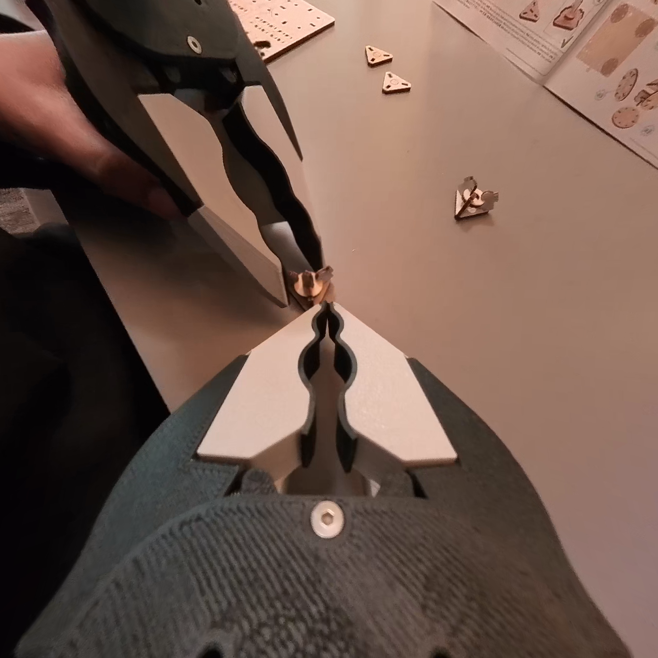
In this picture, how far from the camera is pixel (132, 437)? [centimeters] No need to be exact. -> about 15 cm
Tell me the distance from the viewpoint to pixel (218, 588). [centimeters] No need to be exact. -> about 4 cm
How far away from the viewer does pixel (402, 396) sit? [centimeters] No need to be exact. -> about 8 cm
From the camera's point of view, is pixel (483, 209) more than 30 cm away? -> nope
